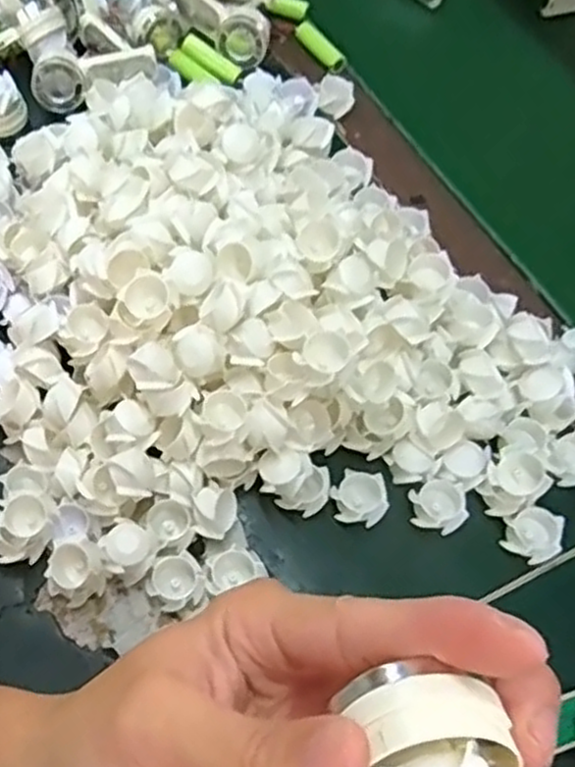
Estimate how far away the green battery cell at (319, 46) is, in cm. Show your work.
Opposite edges: (297, 24), (342, 71)
Actual span ≈ 5.1 cm
Span in the image = √((342 - 297)² + (71 - 24)²) = 65 px
Focal length ≈ 740 px
Distance from the camera = focal length · actual span / span in the image = 740 · 5.1 / 65 = 58.1 cm
